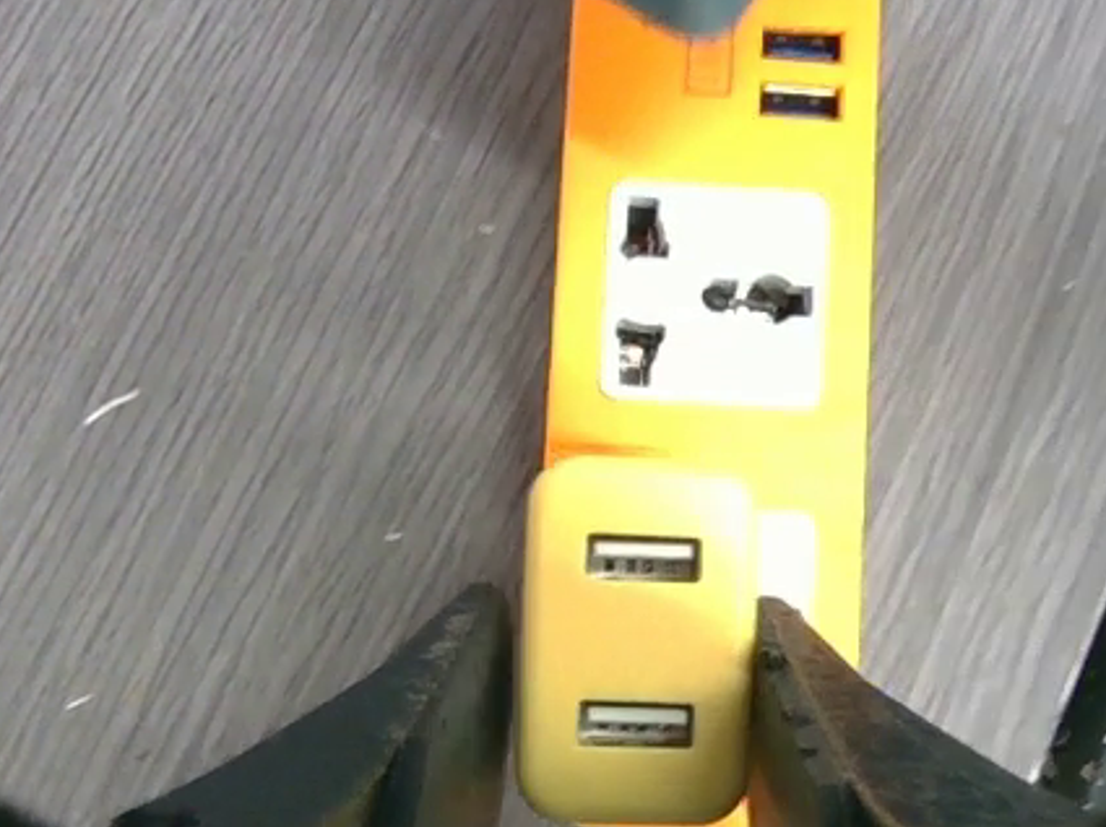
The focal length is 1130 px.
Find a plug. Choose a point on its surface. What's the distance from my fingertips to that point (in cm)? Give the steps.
Where the fingertips would meet: at (618, 615), depth ≈ 14.9 cm
Plug: at (641, 550), depth ≈ 12.3 cm
Forward = object depth − fingertip depth = 12.3 − 14.9 = -2.6 cm
Right of the fingertips ≈ 0.3 cm
Down from the fingertips ≈ -1.0 cm
Total distance = √(forward² + right² + down²) = √((-2.6)² + 0.3² + (-1.0)²) = 2.8 cm
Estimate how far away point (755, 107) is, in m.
0.176
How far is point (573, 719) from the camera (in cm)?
12.0
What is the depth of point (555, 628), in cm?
12.1
